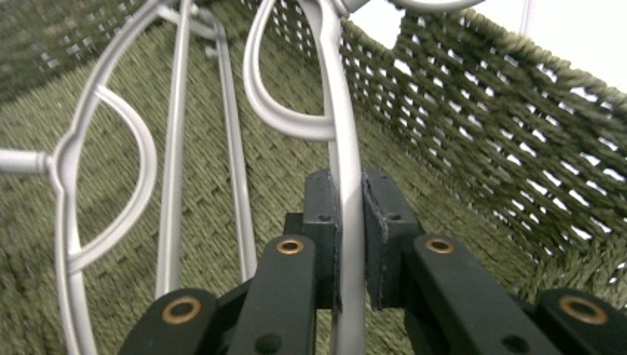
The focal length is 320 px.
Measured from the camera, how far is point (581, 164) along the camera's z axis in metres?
0.142

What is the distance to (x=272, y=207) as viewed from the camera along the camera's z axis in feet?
0.728

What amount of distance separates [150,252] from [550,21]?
41.0 cm

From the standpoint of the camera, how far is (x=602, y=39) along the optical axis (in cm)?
30.2

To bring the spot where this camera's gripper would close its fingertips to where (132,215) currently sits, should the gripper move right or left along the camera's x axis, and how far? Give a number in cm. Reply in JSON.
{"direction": "left", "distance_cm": 11.0}

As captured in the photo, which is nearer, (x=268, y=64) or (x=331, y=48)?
(x=331, y=48)

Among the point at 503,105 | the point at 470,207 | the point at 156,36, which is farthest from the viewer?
the point at 156,36

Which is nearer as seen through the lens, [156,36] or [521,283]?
[521,283]

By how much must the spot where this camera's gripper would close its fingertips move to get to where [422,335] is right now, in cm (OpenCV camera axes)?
(1.3, 2.6, -4.6)

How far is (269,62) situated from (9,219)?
0.222 metres

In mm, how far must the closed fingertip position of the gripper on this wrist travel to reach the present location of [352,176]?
17

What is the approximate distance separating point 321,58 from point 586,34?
323 millimetres

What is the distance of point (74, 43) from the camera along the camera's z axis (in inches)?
10.55

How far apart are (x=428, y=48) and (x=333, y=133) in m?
0.093

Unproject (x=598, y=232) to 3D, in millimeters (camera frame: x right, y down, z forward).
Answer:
(140, 27, 157)

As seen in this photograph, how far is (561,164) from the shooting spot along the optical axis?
15.0cm

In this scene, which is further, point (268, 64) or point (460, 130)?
point (268, 64)

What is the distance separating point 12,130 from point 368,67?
277mm

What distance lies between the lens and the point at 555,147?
0.147 meters

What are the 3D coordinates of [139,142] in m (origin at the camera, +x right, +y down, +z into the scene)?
(-0.110, -0.022, 0.203)

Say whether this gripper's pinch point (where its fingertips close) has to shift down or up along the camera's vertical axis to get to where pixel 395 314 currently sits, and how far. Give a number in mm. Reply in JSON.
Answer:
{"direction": "down", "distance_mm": 74}

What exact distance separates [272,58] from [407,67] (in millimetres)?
139

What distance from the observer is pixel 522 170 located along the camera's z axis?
0.170 metres

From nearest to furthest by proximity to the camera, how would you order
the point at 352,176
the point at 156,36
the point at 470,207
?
the point at 352,176 < the point at 470,207 < the point at 156,36

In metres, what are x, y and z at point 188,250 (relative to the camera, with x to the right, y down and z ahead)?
(-0.082, 0.048, 0.210)

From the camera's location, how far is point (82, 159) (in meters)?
0.239

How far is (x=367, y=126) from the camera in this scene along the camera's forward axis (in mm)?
250
